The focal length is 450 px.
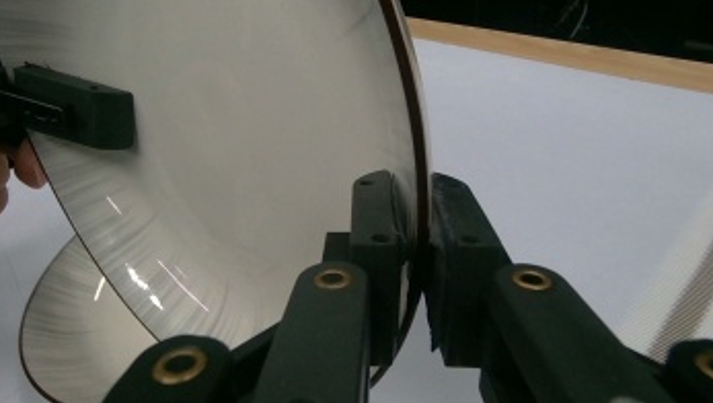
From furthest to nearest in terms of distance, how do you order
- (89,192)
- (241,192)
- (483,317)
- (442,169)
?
(442,169) → (89,192) → (241,192) → (483,317)

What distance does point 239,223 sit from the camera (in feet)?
0.53

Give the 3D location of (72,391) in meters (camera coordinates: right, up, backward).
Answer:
(-0.123, -0.083, -0.198)

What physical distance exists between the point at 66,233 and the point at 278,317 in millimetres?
264

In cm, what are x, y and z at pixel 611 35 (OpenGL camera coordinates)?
(93.2, 60.5, -158.9)

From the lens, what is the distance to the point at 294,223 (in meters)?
0.14

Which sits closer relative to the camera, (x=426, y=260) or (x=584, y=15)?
(x=426, y=260)

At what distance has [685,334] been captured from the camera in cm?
19.5

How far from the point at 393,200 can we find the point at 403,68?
27mm

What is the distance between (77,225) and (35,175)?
0.03 m

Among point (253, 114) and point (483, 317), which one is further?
point (253, 114)

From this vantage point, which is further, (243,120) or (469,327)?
(243,120)

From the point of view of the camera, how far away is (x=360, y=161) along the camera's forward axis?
0.11m

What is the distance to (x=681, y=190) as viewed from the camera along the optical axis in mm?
262

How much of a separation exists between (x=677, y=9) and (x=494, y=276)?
172.4 centimetres

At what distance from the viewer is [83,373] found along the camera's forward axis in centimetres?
21.3

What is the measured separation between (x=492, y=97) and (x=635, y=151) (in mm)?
128

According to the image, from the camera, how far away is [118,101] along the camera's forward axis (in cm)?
16.9

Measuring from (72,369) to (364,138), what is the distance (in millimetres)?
195

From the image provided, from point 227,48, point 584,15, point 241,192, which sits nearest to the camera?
point 227,48

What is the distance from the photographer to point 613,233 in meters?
0.25

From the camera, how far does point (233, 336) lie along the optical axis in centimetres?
16.6

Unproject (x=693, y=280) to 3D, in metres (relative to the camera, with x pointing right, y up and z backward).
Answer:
(0.167, -0.039, -0.214)
